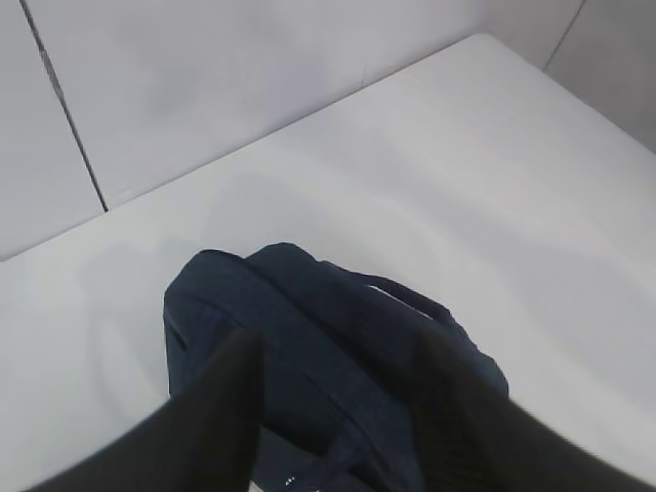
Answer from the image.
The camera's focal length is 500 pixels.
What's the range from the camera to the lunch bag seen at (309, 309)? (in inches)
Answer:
12.5
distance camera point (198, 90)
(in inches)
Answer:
20.3
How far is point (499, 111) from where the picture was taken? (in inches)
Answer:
27.6
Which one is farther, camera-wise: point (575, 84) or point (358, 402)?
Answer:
point (575, 84)
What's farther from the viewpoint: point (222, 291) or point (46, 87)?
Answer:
point (46, 87)
